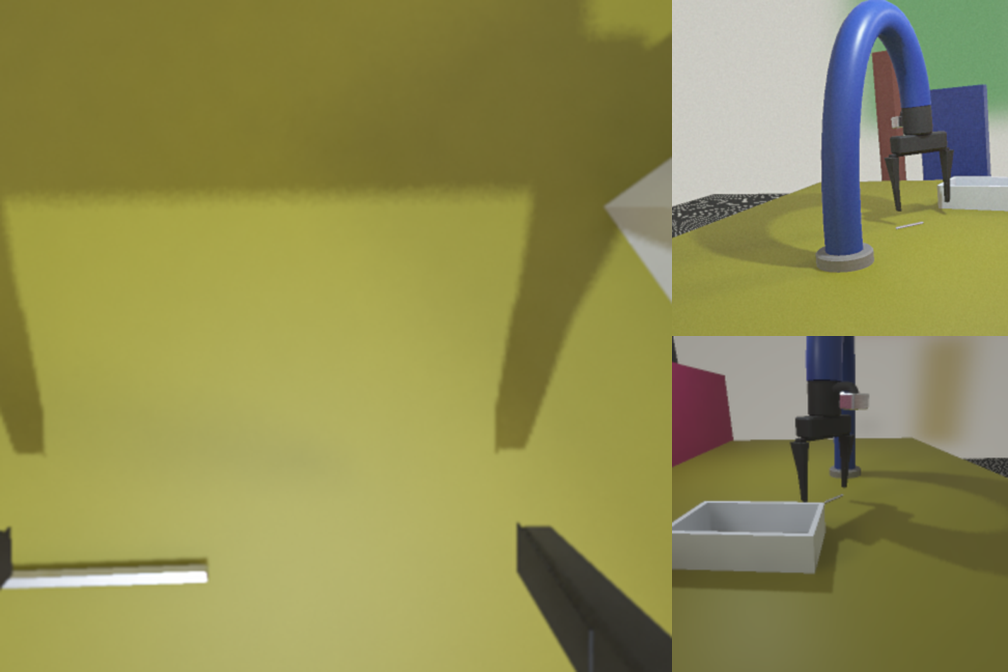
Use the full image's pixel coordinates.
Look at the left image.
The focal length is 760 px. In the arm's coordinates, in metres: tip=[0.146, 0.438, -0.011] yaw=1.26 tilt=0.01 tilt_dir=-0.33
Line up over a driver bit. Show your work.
Driver bit: at (108, 577)
Where the gripper would land: (269, 496)
Gap right in the image ~ -0.040 m
Gap up in the image ~ -0.019 m
Image right, in the arm's axes = (cos(yaw), sin(yaw)) = (cos(1.26), sin(1.26)) = (0.306, 0.952)
Image up, in the arm's axes = (-sin(yaw), cos(yaw)) = (-0.952, 0.306)
Move = gap right * image right + gap up * image up = -0.040 * (0.306, 0.952) + (-0.019) * (-0.952, 0.306) = (0.006, -0.044) m
Target = tip + move = (0.146, 0.438) + (0.006, -0.044) = (0.152, 0.394) m
Distance to move = sqrt(0.006**2 + (-0.044)**2) = 0.044 m
Lined up to begin with (within 0.02 m)? 0.044 >= 0.02, so no
